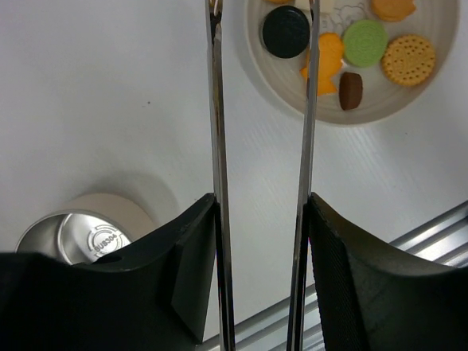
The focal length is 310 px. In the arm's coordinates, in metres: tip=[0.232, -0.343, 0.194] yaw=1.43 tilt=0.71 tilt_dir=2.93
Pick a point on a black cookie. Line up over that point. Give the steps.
Black cookie: pixel (285, 29)
Where the gripper would land: (252, 152)
Gap right in the image ~ 0.031 m
Gap up in the image ~ 0.116 m
Image right, in the arm's axes = (cos(yaw), sin(yaw)) = (cos(1.43), sin(1.43)) = (0.140, 0.990)
Image up, in the arm's axes = (-sin(yaw), cos(yaw)) = (-0.990, 0.140)
Move = gap right * image right + gap up * image up = 0.031 * (0.140, 0.990) + 0.116 * (-0.990, 0.140) = (-0.111, 0.047) m
New position = tip + move = (0.232, -0.343) + (-0.111, 0.047) = (0.121, -0.296) m
Distance to move = sqrt((-0.111)**2 + 0.047**2) = 0.121 m
Lined up before the move (within 0.02 m)? 0.121 >= 0.02, so no
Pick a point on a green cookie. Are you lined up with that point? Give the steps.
Green cookie: pixel (364, 40)
Where the gripper would land: (252, 152)
Gap right in the image ~ 0.109 m
Gap up in the image ~ 0.108 m
Image right, in the arm's axes = (cos(yaw), sin(yaw)) = (cos(1.43), sin(1.43)) = (0.140, 0.990)
Image up, in the arm's axes = (-sin(yaw), cos(yaw)) = (-0.990, 0.140)
Move = gap right * image right + gap up * image up = 0.109 * (0.140, 0.990) + 0.108 * (-0.990, 0.140) = (-0.092, 0.123) m
New position = tip + move = (0.232, -0.343) + (-0.092, 0.123) = (0.140, -0.220) m
Distance to move = sqrt((-0.092)**2 + 0.123**2) = 0.154 m
Lined up (within 0.02 m)? 0.154 >= 0.02, so no
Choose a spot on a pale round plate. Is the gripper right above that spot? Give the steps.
Pale round plate: pixel (434, 21)
Where the gripper would land: (252, 152)
Gap right in the image ~ 0.177 m
Gap up in the image ~ 0.127 m
Image right, in the arm's axes = (cos(yaw), sin(yaw)) = (cos(1.43), sin(1.43)) = (0.140, 0.990)
Image up, in the arm's axes = (-sin(yaw), cos(yaw)) = (-0.990, 0.140)
Move = gap right * image right + gap up * image up = 0.177 * (0.140, 0.990) + 0.127 * (-0.990, 0.140) = (-0.101, 0.193) m
New position = tip + move = (0.232, -0.343) + (-0.101, 0.193) = (0.131, -0.150) m
Distance to move = sqrt((-0.101)**2 + 0.193**2) = 0.218 m
Lined up (within 0.02 m)? 0.218 >= 0.02, so no
